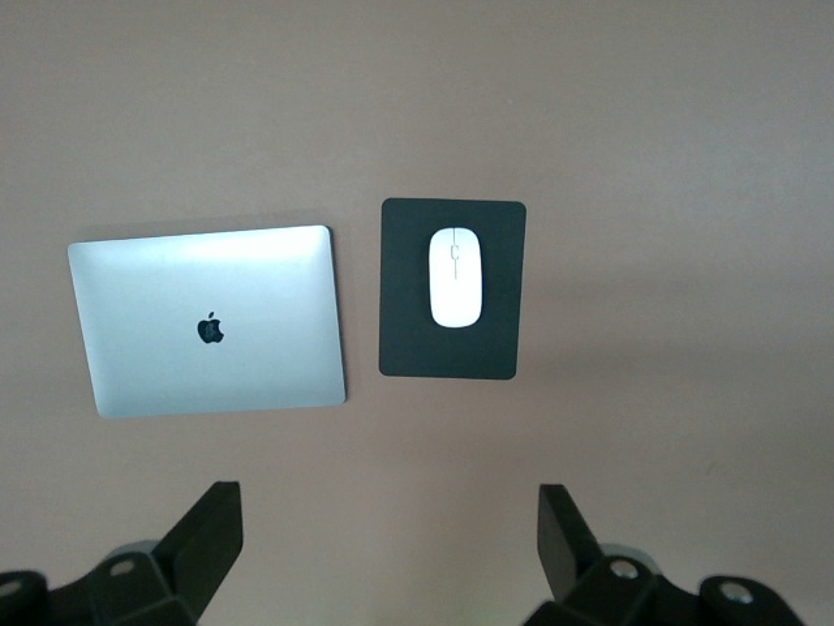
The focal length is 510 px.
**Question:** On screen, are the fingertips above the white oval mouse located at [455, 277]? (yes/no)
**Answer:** no

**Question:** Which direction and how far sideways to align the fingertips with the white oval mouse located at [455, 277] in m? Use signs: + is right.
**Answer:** 0.048

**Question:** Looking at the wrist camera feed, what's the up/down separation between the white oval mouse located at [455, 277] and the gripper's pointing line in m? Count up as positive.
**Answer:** 0.073

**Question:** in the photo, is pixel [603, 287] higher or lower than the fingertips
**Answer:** higher

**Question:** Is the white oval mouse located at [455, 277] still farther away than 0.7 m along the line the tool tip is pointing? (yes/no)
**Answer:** no

